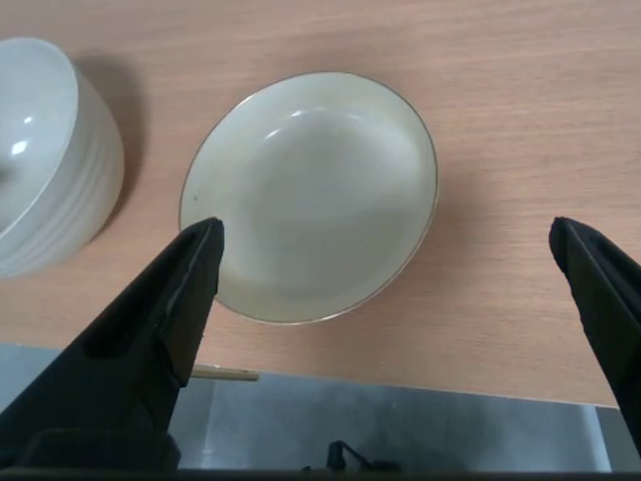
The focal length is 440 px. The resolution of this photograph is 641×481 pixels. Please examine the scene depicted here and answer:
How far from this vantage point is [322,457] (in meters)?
0.95

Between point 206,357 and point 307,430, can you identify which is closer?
point 206,357

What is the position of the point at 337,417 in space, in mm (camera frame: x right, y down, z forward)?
(40, 389, 965)

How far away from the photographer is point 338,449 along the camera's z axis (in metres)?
0.94

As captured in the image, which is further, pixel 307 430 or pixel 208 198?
pixel 307 430

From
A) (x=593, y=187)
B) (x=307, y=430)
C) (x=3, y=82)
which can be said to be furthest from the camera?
(x=307, y=430)

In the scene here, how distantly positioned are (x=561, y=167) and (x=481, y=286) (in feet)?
0.26

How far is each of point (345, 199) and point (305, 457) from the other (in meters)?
0.86

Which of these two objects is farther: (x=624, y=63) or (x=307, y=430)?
(x=307, y=430)

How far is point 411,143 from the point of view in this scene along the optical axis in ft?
0.81

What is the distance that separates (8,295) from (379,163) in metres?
0.28

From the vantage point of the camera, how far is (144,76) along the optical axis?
1.242ft

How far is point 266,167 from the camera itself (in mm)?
295

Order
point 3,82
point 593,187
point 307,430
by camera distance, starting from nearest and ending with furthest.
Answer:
point 593,187
point 3,82
point 307,430

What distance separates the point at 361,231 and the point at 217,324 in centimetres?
9.9

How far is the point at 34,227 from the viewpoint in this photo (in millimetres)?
245

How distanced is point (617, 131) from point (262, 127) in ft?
0.70

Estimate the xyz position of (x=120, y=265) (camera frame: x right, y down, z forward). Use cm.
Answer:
(-13.1, 1.6, 30.3)

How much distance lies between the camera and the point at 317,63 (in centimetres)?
31.8

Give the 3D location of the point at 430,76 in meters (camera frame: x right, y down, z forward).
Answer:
(0.072, -0.106, 0.279)

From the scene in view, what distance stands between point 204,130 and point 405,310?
201 millimetres

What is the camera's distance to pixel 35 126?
32.5 cm

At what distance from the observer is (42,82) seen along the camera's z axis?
309 millimetres
